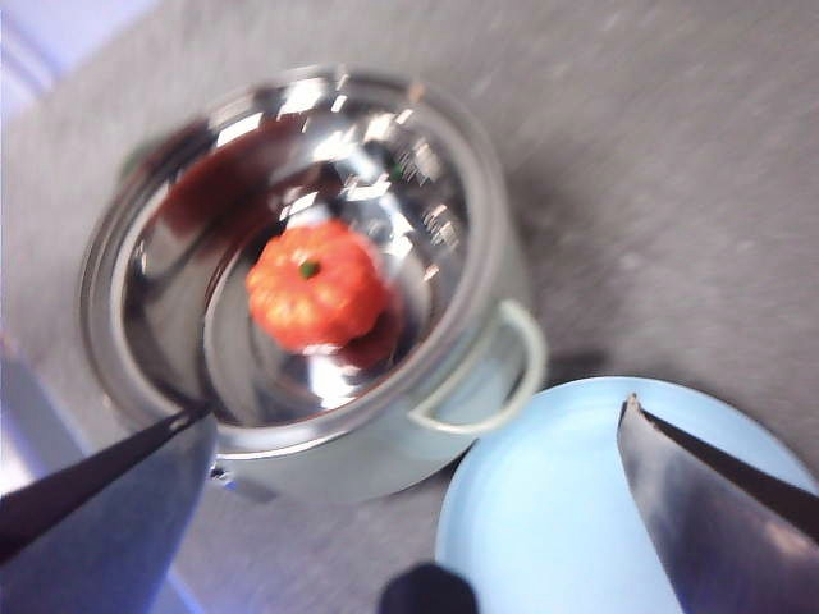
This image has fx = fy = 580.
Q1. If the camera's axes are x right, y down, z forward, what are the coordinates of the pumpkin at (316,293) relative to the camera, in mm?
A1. (-58, -7, 323)

